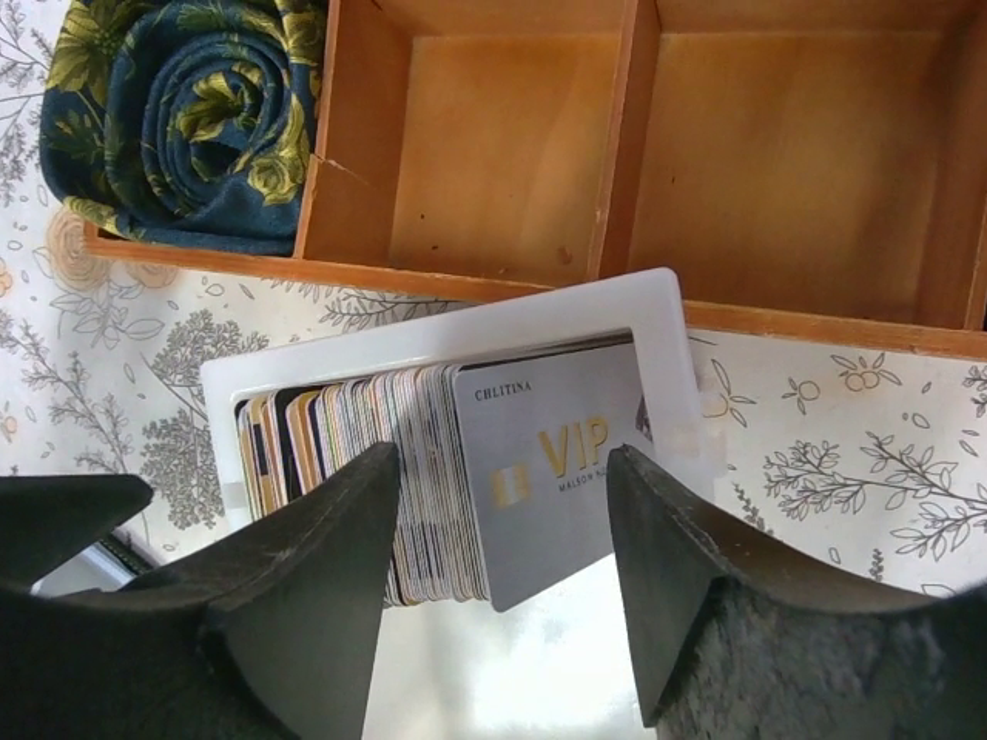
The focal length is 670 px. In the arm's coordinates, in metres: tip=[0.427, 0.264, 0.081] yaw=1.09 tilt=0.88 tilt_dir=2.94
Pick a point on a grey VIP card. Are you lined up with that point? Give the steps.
Grey VIP card: pixel (548, 463)
Spot straight below the gripper: (502, 459)
Offset right in the picture ≈ 0.009 m
Offset up in the picture ≈ -0.001 m
Picture right, in the arm's axes = (cos(yaw), sin(yaw)) = (cos(1.09), sin(1.09)) = (0.462, 0.887)
Picture up, in the arm's axes = (-sin(yaw), cos(yaw)) = (-0.887, 0.462)
Move = offset right × picture right + offset up × picture up = 0.009 × (0.462, 0.887) + (-0.001) × (-0.887, 0.462) = (0.005, 0.008) m
New position = tip + move = (0.427, 0.264) + (0.005, 0.008) = (0.432, 0.272) m
Distance to move = √(0.005² + 0.008²) = 0.009 m
Lined up (within 0.02 m)? 0.009 < 0.02, so yes
